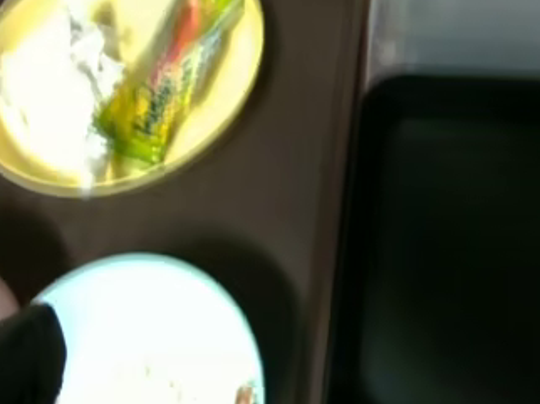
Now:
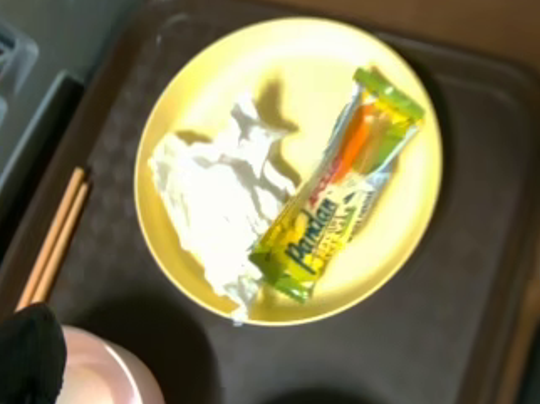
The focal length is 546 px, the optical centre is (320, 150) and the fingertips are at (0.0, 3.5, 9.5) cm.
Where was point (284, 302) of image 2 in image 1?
[135, 171]
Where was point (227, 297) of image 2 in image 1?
[74, 177]
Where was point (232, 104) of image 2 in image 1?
[62, 17]
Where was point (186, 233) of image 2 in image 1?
[25, 134]
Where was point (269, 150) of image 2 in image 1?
[104, 47]
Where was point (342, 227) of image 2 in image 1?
[182, 94]
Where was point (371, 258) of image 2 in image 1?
[216, 116]
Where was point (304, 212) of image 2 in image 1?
[145, 86]
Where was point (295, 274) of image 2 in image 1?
[143, 141]
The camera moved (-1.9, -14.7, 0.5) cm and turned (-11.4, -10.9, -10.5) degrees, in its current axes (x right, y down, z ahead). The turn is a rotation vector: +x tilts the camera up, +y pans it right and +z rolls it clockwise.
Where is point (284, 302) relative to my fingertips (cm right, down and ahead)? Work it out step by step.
In image 1: (135, 171)
Lens distortion: small
Without the rotation = (135, 171) rotated by (11.4, 10.9, 10.5) degrees = (252, 39)
Disparity in y = 39 - 302 = -263 px
Pixels from centre = 39 - 150 = -111 px
Depth = (focal length * move down - pixels from centre * move ahead) / disparity = (546 * (-14.7) - (-111) * 0.5) / (-263) = (-8026.2 - (-55.5)) / (-263) = -7970.7 / (-263) = 30.3 cm
Right of the camera = (x - centre x) * depth / focal length = (284 - 320) * 30.3 / 546 = -2.0 cm
Down from the camera = (y - centre y) * depth / focal length = (302 - 150) * 30.3 / 546 = 8.4 cm
Offset = (right, down, depth) - fingertips = (-2.0, 8.4, 30.3) - (0.0, 3.5, 9.5) = (-2.0, 4.9, 20.8) cm
If I closed now, would that point be between the fingertips? no
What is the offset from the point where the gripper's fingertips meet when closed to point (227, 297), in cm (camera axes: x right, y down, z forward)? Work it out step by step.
In image 1: (74, 177)
Lens distortion: small
Without the rotation = (74, 177) rotated by (11.4, 10.9, 10.5) degrees = (196, 36)
Disparity in y = 36 - 297 = -261 px
Pixels from centre = 36 - 150 = -114 px
Depth = (focal length * move down - pixels from centre * move ahead) / disparity = (546 * (-14.7) - (-114) * 0.5) / (-261) = (-8026.2 - (-57)) / (-261) = -7969.2 / (-261) = 30.5 cm
Right of the camera = (x - centre x) * depth / focal length = (227 - 320) * 30.5 / 546 = -5.2 cm
Down from the camera = (y - centre y) * depth / focal length = (297 - 150) * 30.5 / 546 = 8.2 cm
Offset = (right, down, depth) - fingertips = (-5.2, 8.2, 30.5) - (0.0, 3.5, 9.5) = (-5.2, 4.7, 21.0) cm
If I closed now, would that point be between the fingertips? no
